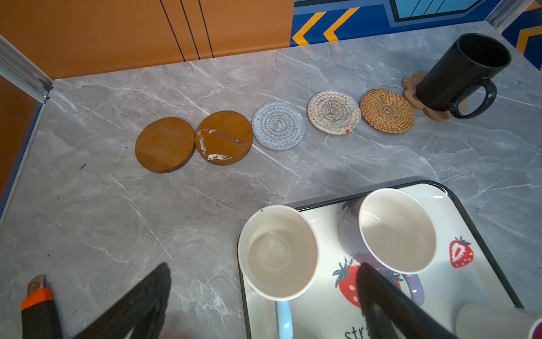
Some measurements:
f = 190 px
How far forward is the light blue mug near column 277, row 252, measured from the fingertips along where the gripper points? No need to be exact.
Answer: 13 cm.
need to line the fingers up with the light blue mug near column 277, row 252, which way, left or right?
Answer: Right.
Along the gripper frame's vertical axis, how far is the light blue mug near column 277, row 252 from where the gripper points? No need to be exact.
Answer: Down: 14 cm.
